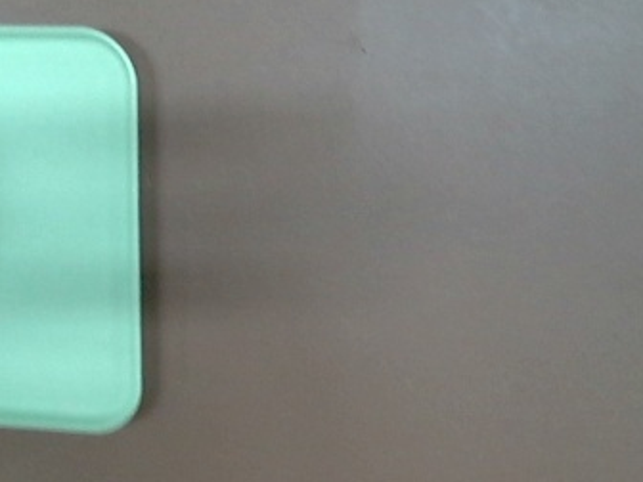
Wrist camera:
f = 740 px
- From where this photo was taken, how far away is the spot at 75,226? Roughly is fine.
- 47cm.
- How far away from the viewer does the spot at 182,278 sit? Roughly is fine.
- Roughly 48cm.
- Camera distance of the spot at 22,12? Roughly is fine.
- Around 45cm.
